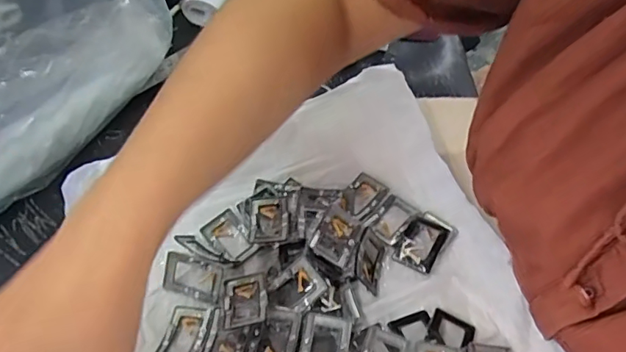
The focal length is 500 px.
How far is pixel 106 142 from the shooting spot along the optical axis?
470 millimetres

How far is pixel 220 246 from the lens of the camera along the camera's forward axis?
36.1 cm

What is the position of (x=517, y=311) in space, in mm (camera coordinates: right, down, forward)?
(134, 89, 330)

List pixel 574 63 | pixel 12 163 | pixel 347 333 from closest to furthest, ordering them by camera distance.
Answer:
1. pixel 574 63
2. pixel 347 333
3. pixel 12 163

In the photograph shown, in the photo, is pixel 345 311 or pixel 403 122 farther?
pixel 403 122

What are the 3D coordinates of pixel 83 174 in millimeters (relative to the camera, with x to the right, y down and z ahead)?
(-160, 0, 347)

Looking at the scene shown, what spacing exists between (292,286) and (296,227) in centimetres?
4.5

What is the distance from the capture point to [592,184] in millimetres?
227

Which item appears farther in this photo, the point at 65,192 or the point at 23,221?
the point at 23,221

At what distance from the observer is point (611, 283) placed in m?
0.226

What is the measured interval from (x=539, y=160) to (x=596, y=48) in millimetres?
60

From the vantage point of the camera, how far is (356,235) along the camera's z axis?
34.7 centimetres

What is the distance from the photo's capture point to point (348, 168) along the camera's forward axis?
0.413 m

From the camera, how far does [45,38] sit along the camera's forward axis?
39.1cm

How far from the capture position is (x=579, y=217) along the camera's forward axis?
0.778 ft

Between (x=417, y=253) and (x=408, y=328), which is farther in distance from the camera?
(x=417, y=253)

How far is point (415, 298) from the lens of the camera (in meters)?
0.338

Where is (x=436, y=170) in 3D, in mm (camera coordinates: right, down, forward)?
(96, -3, 396)

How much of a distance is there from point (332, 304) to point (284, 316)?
0.104 feet

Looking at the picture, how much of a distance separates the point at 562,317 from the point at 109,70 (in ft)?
1.335

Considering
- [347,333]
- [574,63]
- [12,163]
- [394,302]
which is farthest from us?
[12,163]

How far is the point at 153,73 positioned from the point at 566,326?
42.4 cm
